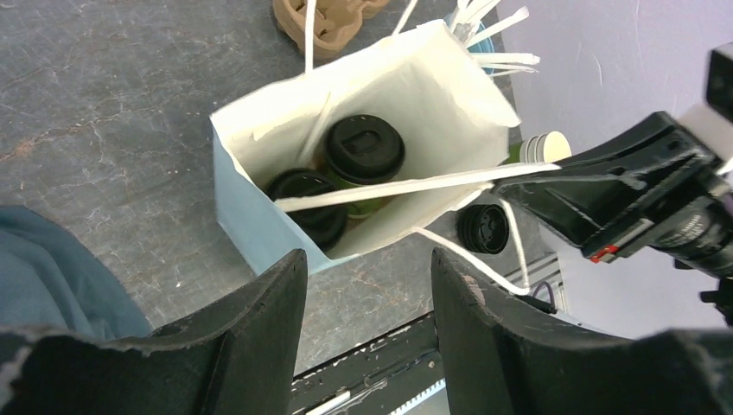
Tell me whether the blue-grey cloth seen at <62, 291> needs to go down or up in the image to reach the brown moulded-card cup carrier seen at <332, 42>.
(A) down
(B) up
B
Which side of the image would the brown moulded-card cup carrier seen at <332, 42> move toward on its way to the blue-grey cloth seen at <62, 291>, the left or the right?
(A) left
(B) right
A
What 3D move in camera directions (left/right, up/down, forward/back) takes the blue-grey cloth seen at <62, 291> to the position of the bag seen at <413, 81>?
(A) right by 0.300m, up by 0.193m, forward by 0.053m
(B) right by 0.300m, down by 0.193m, forward by 0.053m
(C) left by 0.300m, down by 0.193m, forward by 0.053m
(D) left by 0.300m, up by 0.193m, forward by 0.053m
A
quick depth q: does the blue-grey cloth seen at <62, 291> need to go farther from the cam or closer to the cam to get to the brown moulded-card cup carrier seen at <332, 42>?
(A) closer
(B) farther
B
